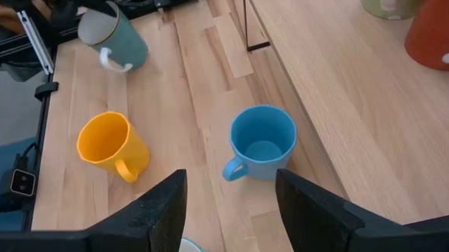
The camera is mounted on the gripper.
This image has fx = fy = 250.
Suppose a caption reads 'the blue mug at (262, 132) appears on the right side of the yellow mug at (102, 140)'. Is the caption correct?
Yes.
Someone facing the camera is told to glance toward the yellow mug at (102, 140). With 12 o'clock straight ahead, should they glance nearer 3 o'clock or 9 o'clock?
3 o'clock.
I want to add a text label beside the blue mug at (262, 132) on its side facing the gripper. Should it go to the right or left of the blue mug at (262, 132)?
Left.
